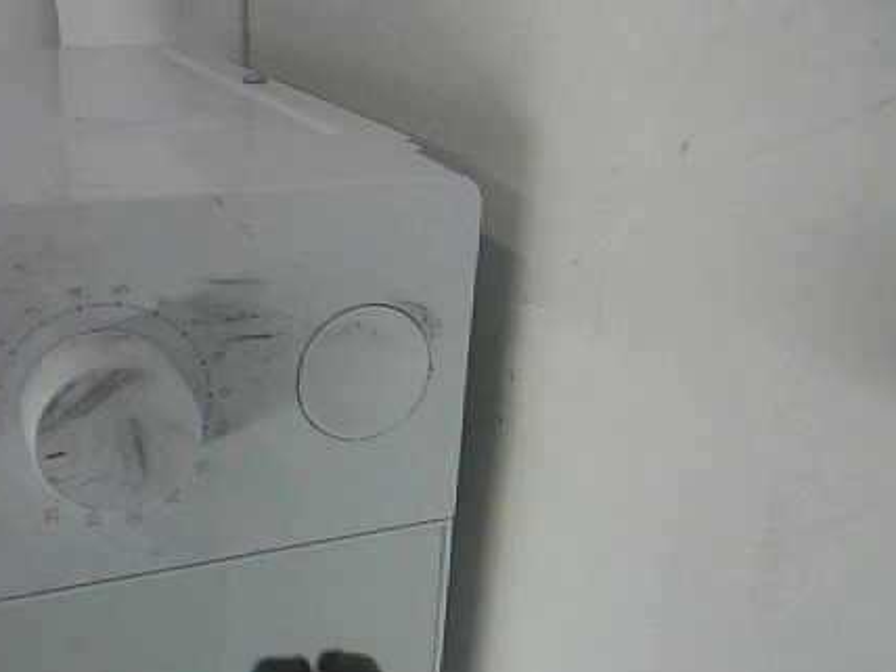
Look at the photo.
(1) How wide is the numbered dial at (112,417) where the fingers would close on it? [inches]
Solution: It measures about 1.4 inches.
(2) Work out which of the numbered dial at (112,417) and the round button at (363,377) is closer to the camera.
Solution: The numbered dial.
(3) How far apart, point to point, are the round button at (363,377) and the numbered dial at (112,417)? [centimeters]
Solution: I get 6.7 centimeters.
